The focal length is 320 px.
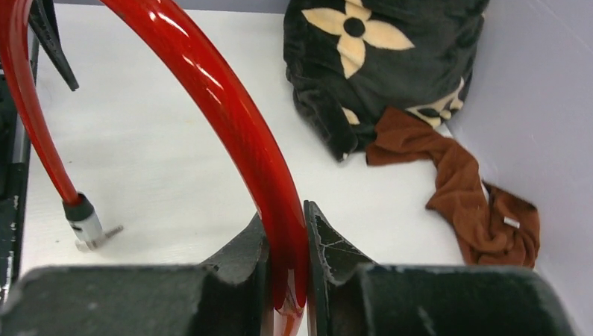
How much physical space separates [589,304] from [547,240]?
102 mm

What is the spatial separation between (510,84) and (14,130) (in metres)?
0.761

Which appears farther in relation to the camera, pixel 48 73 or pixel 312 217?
pixel 48 73

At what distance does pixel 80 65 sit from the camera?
50.3cm

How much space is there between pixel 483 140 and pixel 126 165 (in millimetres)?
623

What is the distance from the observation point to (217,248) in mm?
412

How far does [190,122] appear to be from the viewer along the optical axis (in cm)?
50.1

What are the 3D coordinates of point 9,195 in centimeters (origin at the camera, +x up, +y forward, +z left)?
(-3.2, 37.7, 34.1)

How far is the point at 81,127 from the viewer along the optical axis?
450 mm

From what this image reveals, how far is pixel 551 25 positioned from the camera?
0.493m

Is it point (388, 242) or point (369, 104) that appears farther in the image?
point (369, 104)

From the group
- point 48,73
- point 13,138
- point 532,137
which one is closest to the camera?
point 13,138

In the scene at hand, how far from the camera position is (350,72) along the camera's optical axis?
0.517 m

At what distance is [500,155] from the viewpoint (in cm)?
59.4

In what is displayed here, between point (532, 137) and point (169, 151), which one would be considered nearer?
point (169, 151)

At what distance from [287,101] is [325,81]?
0.263 feet

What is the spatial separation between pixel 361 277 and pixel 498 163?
67.4cm

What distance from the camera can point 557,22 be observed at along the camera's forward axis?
1.589 feet

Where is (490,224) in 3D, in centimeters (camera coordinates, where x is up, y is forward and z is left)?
(-9.3, 52.9, -32.0)

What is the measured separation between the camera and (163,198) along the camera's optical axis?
427mm

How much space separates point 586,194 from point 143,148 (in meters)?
0.654

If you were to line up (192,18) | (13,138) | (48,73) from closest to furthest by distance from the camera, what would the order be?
1. (13,138)
2. (48,73)
3. (192,18)

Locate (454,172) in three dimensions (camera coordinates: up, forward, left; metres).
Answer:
(-0.007, 0.560, -0.275)
